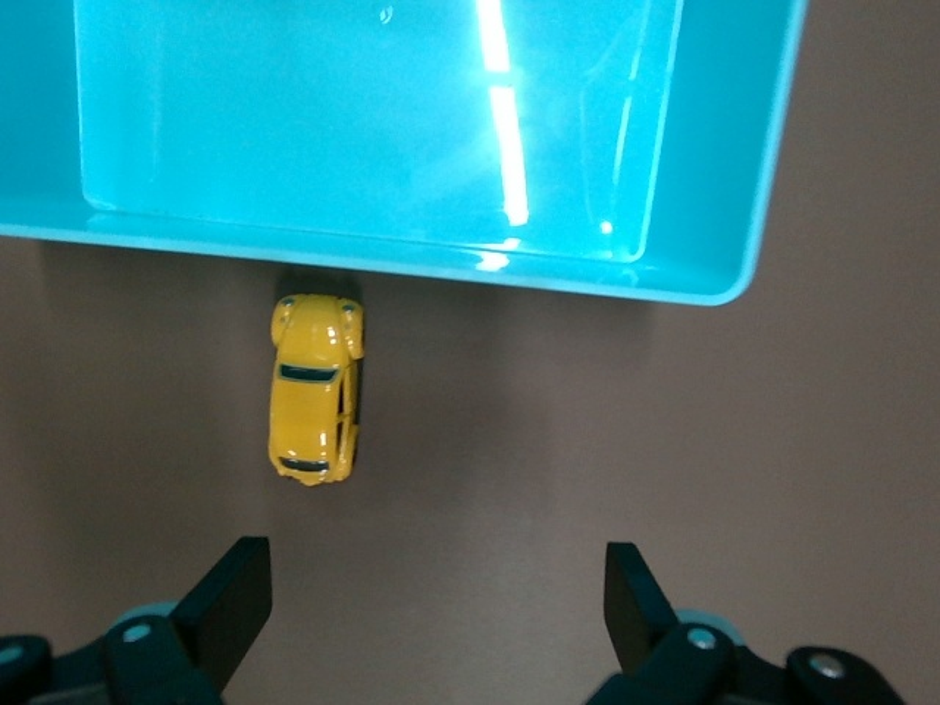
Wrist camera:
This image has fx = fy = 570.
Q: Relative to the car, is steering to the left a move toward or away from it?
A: toward
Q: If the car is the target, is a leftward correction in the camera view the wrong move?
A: no
